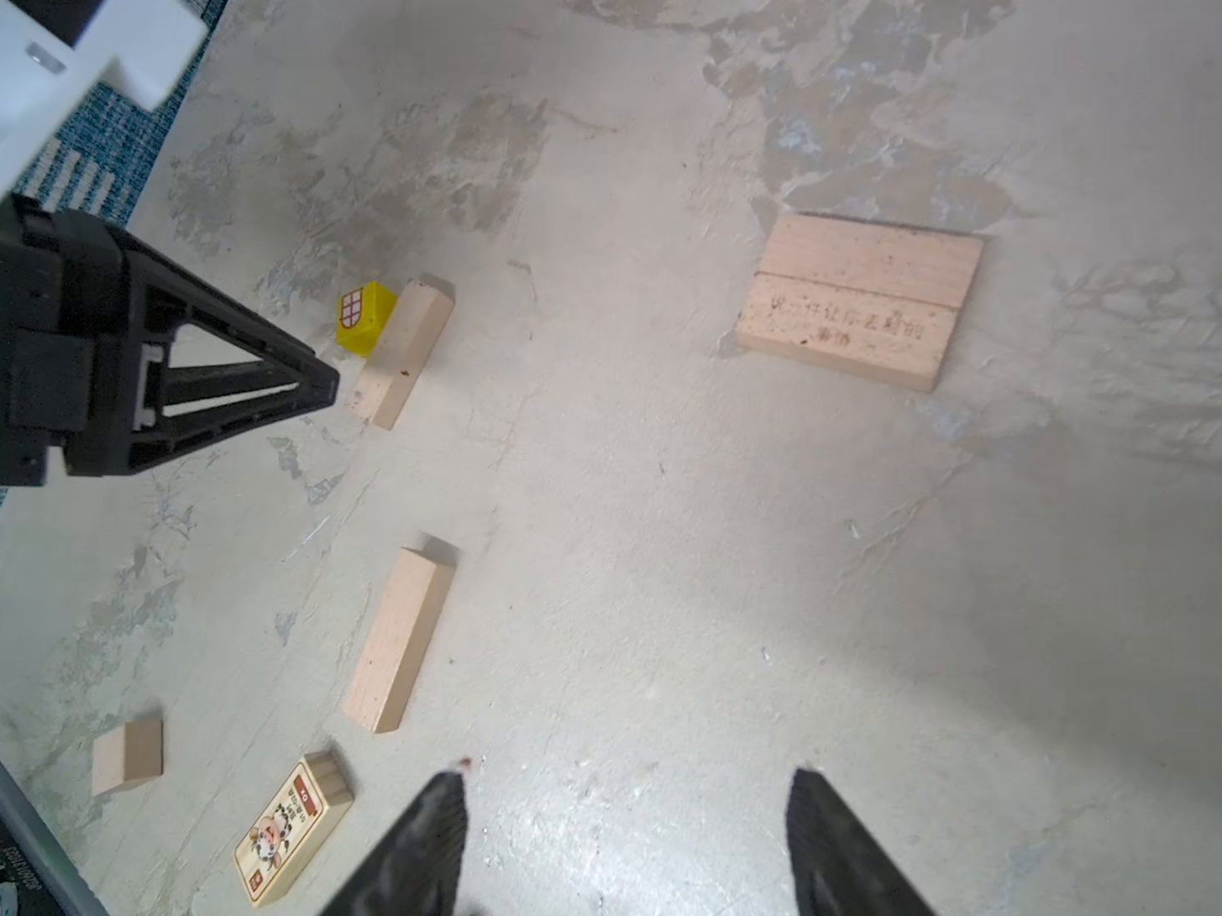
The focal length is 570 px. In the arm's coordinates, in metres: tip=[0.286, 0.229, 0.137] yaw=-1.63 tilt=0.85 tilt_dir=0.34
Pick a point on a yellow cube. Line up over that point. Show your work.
Yellow cube: pixel (364, 308)
Spot straight below the gripper: (761, 736)
Gap right in the picture ≈ -0.196 m
Gap up in the picture ≈ 0.200 m
Picture right, in the arm's axes = (cos(yaw), sin(yaw)) = (cos(-1.63), sin(-1.63)) = (-0.059, -0.998)
Picture up, in the arm's axes = (-sin(yaw), cos(yaw)) = (0.998, -0.059)
Move = gap right × picture right + gap up × picture up = -0.196 × (-0.059, -0.998) + 0.200 × (0.998, -0.059) = (0.211, 0.184) m
New position = tip + move = (0.286, 0.229) + (0.211, 0.184) = (0.497, 0.413) m
Distance to move = √(0.211² + 0.184²) = 0.280 m
Lined up before the move (within 0.02 m)? 0.280 ≥ 0.02, so no
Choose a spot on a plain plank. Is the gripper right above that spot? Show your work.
Plain plank: pixel (420, 581)
Spot straight below the gripper: (761, 736)
Gap right in the picture ≈ -0.148 m
Gap up in the picture ≈ 0.059 m
Picture right, in the arm's axes = (cos(yaw), sin(yaw)) = (cos(-1.63), sin(-1.63)) = (-0.059, -0.998)
Picture up, in the arm's axes = (-sin(yaw), cos(yaw)) = (0.998, -0.059)
Move = gap right × picture right + gap up × picture up = -0.148 × (-0.059, -0.998) + 0.059 × (0.998, -0.059) = (0.068, 0.144) m
New position = tip + move = (0.286, 0.229) + (0.068, 0.144) = (0.354, 0.373) m
Distance to move = √(0.068² + 0.144²) = 0.159 m
Lined up (within 0.02 m)? 0.159 ≥ 0.02, so no
